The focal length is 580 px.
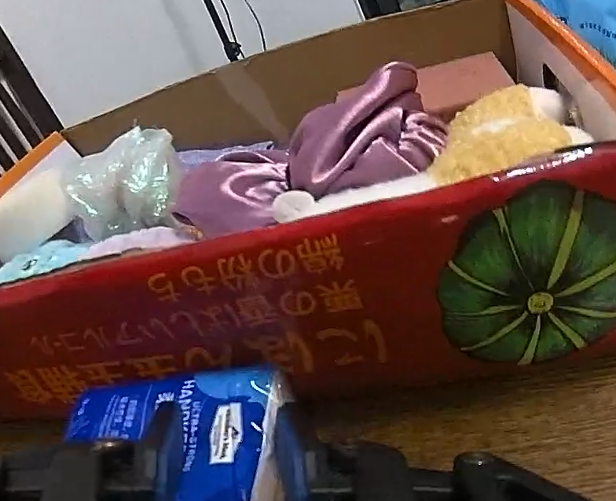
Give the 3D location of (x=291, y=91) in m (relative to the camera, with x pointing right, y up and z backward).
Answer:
(-0.009, 0.099, -0.356)

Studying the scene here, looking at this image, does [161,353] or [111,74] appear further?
[111,74]

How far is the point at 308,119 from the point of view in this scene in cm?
22.9

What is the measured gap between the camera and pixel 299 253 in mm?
150

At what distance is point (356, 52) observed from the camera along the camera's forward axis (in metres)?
0.338

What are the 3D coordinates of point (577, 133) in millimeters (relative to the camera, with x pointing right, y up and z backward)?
(88, 38, -173)

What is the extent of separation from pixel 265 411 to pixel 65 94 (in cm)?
129.1

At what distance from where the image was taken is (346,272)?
0.151m

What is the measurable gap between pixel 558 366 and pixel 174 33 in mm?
1860

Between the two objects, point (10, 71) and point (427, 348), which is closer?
point (427, 348)

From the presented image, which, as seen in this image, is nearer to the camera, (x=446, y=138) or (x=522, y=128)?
(x=522, y=128)

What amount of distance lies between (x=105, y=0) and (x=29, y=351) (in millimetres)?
1531

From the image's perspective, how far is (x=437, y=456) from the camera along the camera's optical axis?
6.04 inches

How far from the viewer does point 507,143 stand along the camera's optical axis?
0.174m

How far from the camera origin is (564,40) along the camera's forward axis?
197 millimetres

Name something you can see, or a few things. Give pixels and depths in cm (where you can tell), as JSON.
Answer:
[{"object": "purple satin cloth", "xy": [353, 146], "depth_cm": 21.2}, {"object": "box", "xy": [306, 311], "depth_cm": 16.1}, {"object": "yellow plush", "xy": [495, 130], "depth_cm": 18.7}, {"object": "tissue pack", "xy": [196, 421]}]

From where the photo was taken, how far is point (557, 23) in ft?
0.685

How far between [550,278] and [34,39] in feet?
4.348
